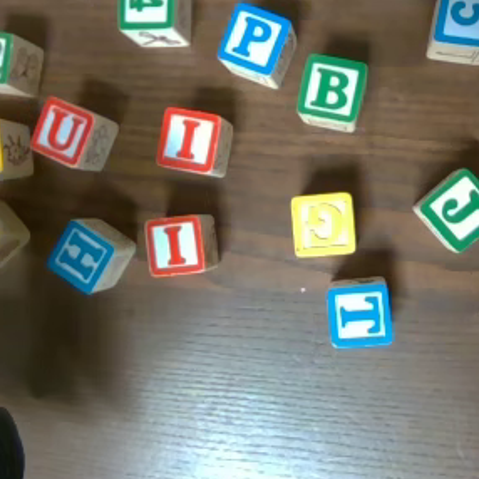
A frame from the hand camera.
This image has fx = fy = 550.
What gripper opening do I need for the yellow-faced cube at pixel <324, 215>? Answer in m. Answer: Close to 0.030 m.
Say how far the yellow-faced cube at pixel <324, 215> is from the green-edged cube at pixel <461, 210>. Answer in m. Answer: Roughly 0.066 m.
